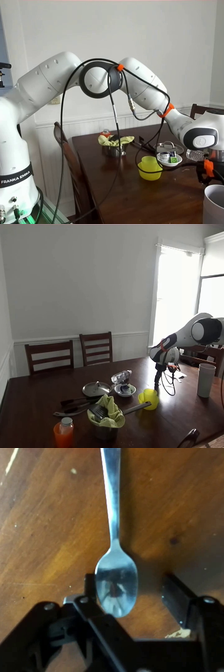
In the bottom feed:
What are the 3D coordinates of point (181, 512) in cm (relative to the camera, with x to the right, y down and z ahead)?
(4.3, -2.9, 14.7)

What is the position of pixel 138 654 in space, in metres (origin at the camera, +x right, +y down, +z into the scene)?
(0.009, 0.032, 0.077)

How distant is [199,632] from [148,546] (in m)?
0.07

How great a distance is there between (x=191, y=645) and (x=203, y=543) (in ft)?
0.27

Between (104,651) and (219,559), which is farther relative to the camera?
(219,559)

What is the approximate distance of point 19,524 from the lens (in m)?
0.14

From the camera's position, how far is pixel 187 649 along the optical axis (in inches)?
3.68

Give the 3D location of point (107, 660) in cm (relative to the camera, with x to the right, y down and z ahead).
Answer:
(-0.2, 3.6, 8.2)

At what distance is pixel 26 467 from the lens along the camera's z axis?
0.13 meters

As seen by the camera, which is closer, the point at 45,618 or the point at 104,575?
the point at 45,618

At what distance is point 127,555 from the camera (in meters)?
0.16

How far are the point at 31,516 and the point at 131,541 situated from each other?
6.8cm

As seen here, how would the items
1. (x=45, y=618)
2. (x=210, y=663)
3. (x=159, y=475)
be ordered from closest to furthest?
(x=210, y=663) < (x=45, y=618) < (x=159, y=475)

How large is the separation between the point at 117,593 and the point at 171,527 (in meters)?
0.06

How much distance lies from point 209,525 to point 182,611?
2.27 inches

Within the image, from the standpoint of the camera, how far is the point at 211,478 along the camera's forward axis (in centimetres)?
13.8

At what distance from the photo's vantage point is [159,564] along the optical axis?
163 millimetres

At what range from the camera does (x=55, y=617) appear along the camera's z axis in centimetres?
10.8

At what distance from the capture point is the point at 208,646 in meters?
0.09

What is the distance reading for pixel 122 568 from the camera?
0.519ft

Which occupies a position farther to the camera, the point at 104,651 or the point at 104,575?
the point at 104,575

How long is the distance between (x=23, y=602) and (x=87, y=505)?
0.307 feet

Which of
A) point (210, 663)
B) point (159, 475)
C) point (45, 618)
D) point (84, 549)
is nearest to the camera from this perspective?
point (210, 663)
